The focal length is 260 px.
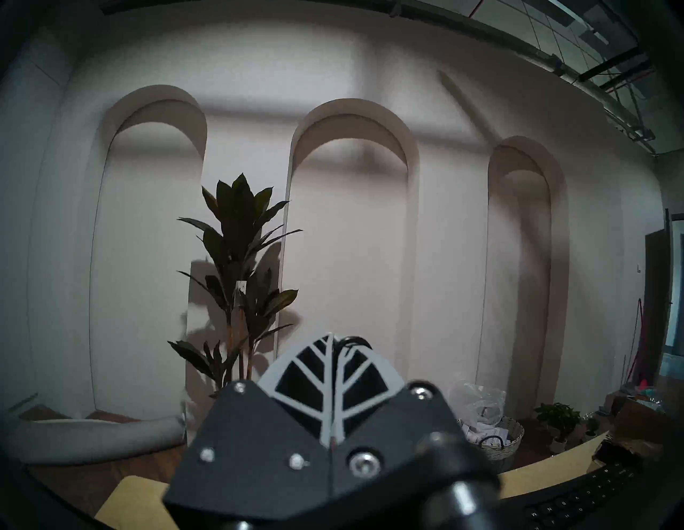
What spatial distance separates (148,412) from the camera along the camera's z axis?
5.023 feet

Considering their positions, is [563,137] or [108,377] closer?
[108,377]

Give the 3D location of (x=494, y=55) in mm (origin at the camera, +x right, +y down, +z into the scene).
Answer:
(1243, -1652, 1707)

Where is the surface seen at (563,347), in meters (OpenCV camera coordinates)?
(1.711, 0.638, 1.702)

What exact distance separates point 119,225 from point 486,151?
249.4cm

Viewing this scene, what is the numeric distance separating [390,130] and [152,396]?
7.984ft

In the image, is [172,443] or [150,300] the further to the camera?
[150,300]

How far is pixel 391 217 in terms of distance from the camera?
1750 millimetres

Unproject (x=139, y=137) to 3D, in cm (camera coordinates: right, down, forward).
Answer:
(-133.7, -85.5, 153.1)

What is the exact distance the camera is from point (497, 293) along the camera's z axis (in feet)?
6.040

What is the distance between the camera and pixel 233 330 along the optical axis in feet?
4.487

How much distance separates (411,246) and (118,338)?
201.7 centimetres

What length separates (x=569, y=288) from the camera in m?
1.718

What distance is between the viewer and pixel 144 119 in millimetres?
1535

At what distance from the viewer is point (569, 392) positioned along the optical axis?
1.713 m

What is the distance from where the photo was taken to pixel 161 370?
154.5cm

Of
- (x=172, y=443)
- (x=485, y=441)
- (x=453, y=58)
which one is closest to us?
(x=485, y=441)

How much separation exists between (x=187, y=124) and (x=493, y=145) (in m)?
2.077

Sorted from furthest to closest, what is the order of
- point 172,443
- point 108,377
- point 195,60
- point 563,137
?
1. point 563,137
2. point 108,377
3. point 195,60
4. point 172,443

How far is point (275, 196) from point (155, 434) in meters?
1.517

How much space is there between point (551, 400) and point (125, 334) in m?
3.134

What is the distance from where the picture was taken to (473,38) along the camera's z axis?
70.59 inches

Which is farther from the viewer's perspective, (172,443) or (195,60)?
(195,60)
